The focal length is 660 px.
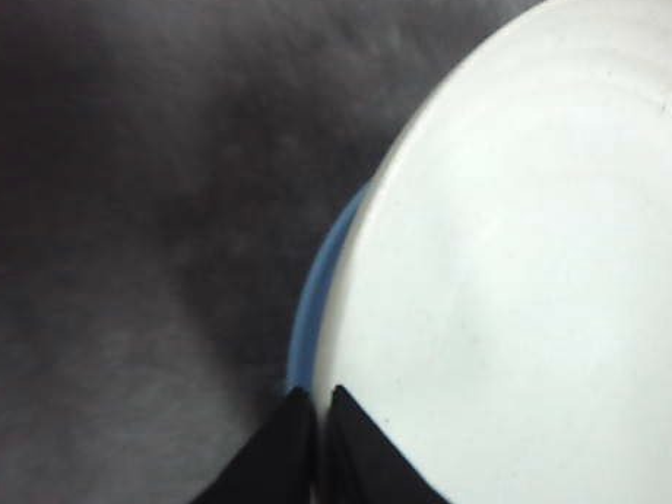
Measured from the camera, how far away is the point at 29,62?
0.22 metres

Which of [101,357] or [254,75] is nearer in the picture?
[101,357]

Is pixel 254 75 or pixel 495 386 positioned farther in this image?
pixel 254 75

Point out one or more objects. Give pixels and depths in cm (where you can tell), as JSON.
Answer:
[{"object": "white plate", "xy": [558, 320], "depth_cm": 17.6}, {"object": "blue plate", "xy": [307, 326]}]

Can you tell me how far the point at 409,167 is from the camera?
5.94 inches

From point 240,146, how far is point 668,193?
5.59 inches

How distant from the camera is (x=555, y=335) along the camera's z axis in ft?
0.57

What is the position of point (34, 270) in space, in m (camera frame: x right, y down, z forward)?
(-0.094, 0.006, 0.205)

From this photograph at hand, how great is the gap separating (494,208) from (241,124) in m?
0.11

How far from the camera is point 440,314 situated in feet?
0.52

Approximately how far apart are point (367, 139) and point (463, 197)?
0.11 metres

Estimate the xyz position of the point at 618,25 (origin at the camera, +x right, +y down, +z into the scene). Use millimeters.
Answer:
(73, -58, 173)

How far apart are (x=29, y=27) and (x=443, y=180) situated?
0.15m

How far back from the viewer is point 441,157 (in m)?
0.16

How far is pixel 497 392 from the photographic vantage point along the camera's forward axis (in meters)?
0.17

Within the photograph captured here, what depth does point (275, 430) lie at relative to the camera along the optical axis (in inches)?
4.09

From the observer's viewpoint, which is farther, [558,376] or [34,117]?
[34,117]

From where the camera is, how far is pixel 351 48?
27.2 cm
